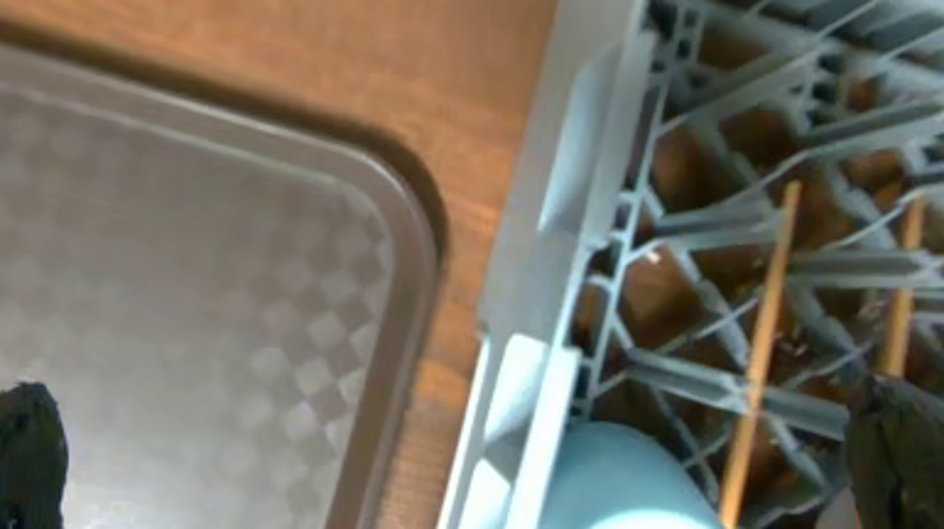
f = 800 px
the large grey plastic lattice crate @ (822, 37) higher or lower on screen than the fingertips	Higher.
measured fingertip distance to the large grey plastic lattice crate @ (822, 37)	29.9 cm.
